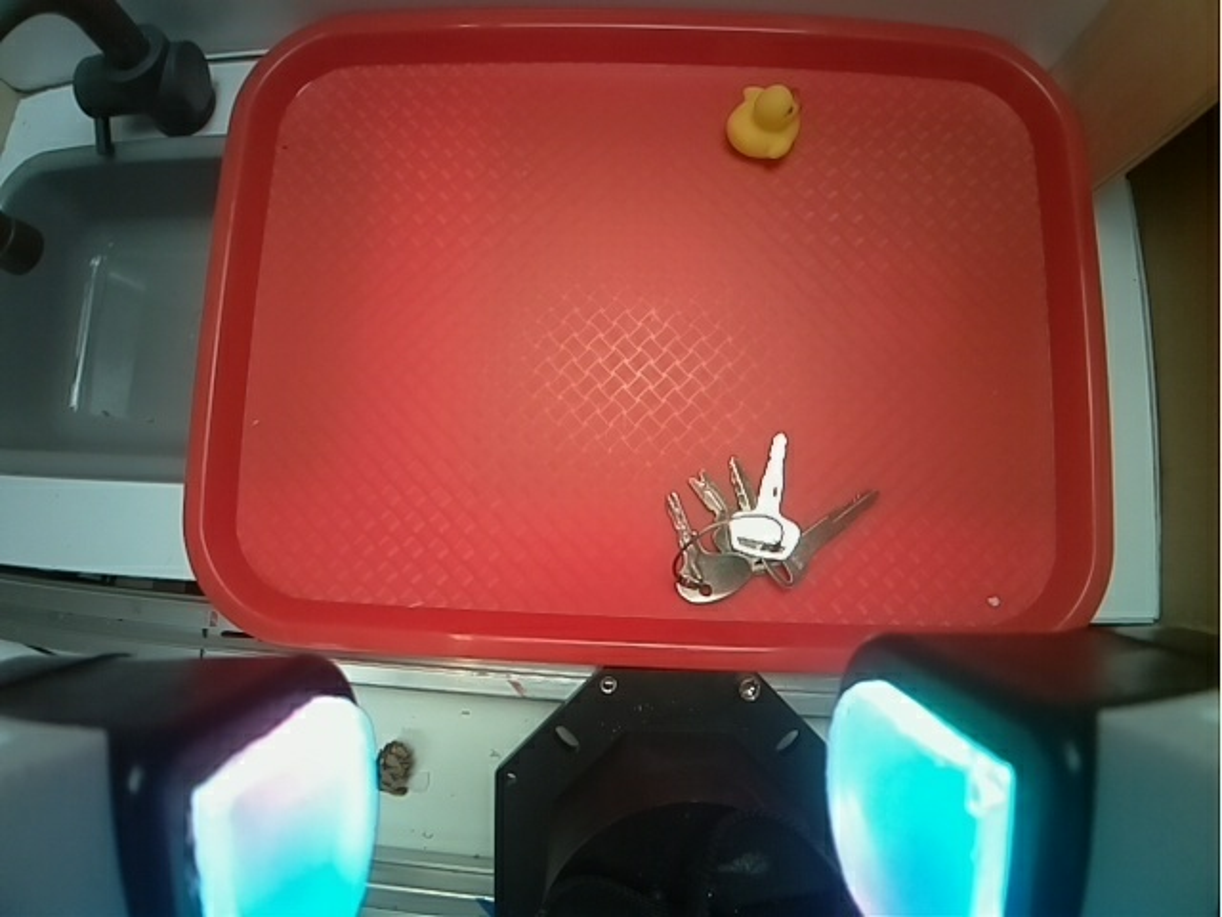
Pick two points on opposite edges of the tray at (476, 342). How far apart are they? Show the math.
Real span ≈ 42.8 cm
Edge pixels: (203, 322), (1101, 355)
Span in the image = √((1101 - 203)² + (355 - 322)²) = 899 px
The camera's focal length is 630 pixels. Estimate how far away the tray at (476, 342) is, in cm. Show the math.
Depth = focal length · real span / span in the image = 630 · 42.8 / 899 = 30.0 cm
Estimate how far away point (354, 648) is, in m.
0.280
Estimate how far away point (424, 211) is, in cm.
30.6
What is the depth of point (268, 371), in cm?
30.2
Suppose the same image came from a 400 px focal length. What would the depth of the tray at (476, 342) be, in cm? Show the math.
Depth = focal length · real span / span in the image = 400 · 42.8 / 899 = 19.0 cm
